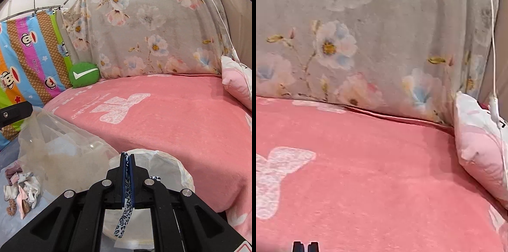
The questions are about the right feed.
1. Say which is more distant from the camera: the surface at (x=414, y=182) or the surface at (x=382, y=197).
The surface at (x=414, y=182).
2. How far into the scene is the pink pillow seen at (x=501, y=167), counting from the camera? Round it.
62cm.
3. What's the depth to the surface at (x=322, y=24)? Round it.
88cm.
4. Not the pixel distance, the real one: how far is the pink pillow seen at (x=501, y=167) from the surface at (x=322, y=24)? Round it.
71cm.
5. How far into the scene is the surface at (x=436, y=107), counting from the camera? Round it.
98cm.
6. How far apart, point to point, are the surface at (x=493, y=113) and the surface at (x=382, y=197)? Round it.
35cm.
